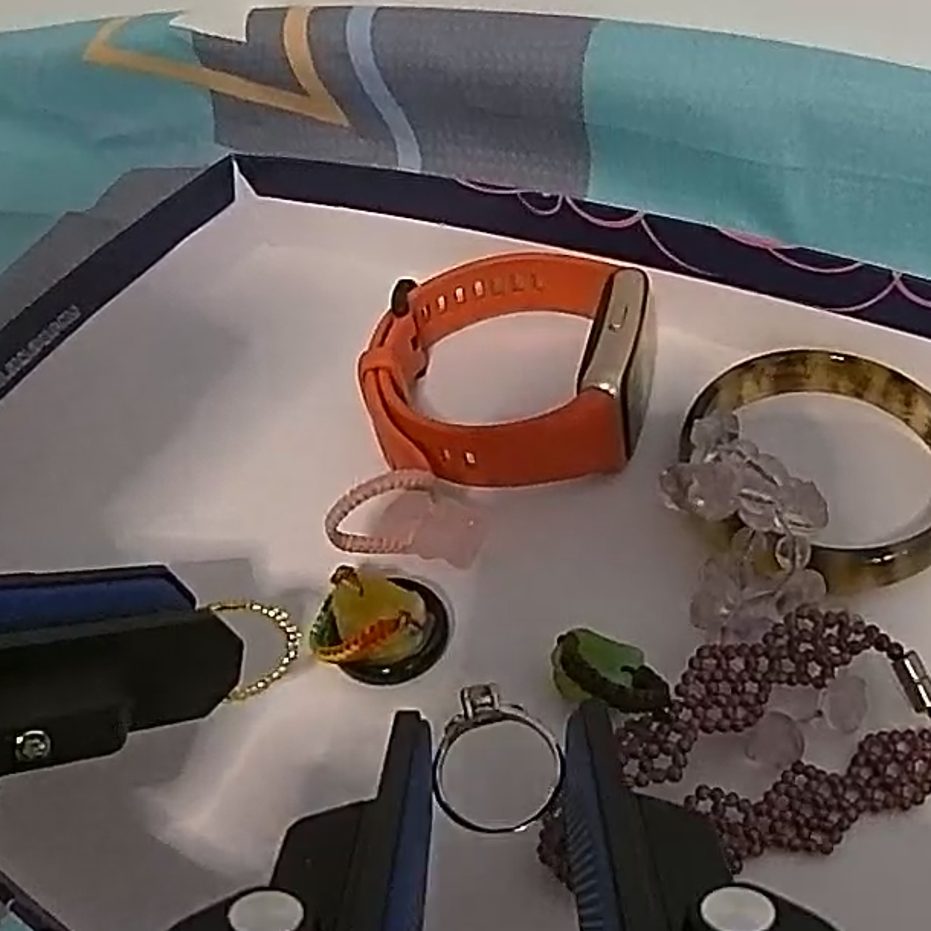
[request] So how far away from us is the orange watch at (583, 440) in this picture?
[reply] I'd estimate 181 mm.
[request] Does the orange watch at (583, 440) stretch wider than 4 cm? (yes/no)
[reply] Yes.
